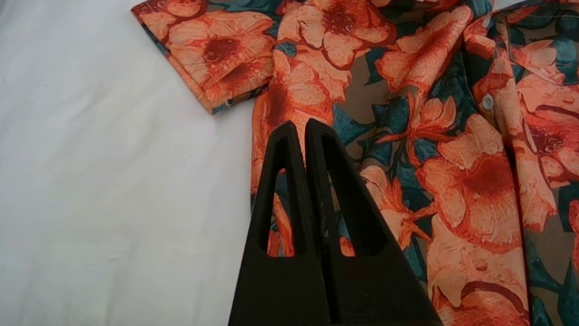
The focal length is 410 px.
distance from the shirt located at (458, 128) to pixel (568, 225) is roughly 10 centimeters
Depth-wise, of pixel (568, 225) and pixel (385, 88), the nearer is pixel (568, 225).
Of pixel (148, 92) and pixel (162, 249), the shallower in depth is pixel (162, 249).
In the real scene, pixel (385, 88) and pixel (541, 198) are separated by 15 centimeters, point to point.
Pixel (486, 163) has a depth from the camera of 32 centimeters.
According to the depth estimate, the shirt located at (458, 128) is 34 centimeters from the camera.
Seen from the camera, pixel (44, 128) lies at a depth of 34 centimeters.
